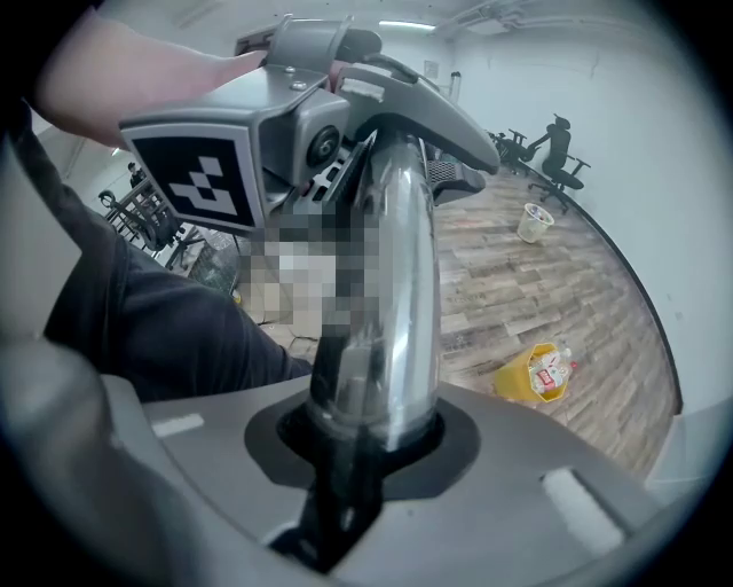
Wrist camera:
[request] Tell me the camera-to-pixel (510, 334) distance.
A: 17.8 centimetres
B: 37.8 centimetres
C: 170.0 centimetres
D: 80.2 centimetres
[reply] D
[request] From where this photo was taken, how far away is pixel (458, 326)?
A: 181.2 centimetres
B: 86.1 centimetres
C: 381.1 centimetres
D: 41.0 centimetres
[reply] B
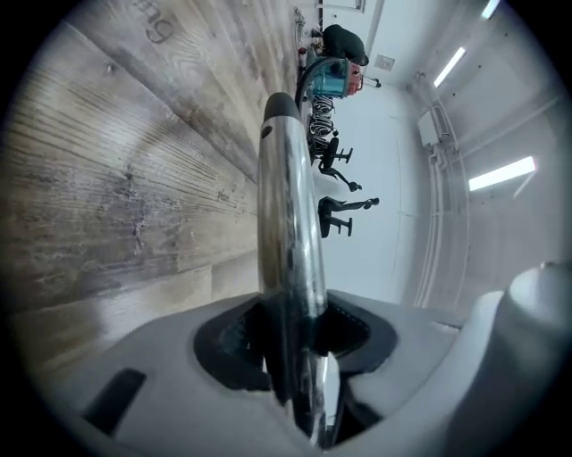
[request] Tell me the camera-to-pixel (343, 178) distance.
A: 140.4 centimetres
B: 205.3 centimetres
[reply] B
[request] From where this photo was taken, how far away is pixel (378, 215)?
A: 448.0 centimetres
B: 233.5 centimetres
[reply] B
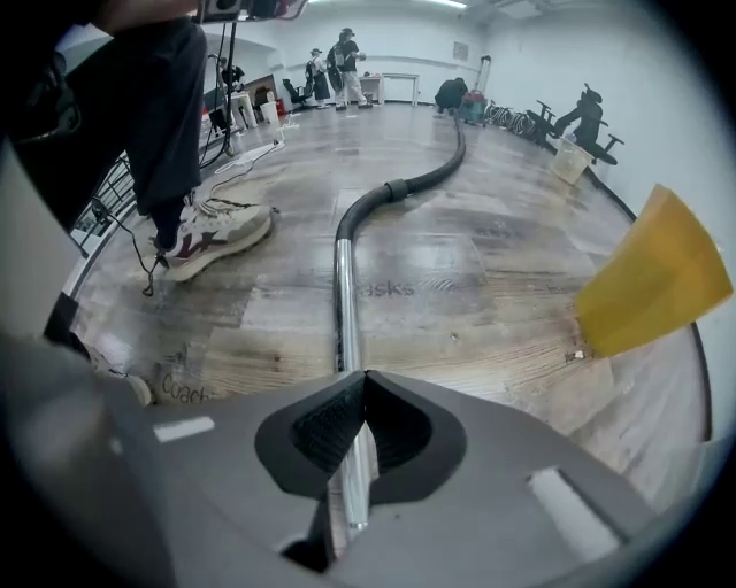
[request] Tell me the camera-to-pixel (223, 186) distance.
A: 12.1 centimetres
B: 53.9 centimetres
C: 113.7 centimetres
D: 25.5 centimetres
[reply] B
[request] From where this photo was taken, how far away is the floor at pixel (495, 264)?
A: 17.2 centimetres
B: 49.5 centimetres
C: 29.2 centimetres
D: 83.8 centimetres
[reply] C
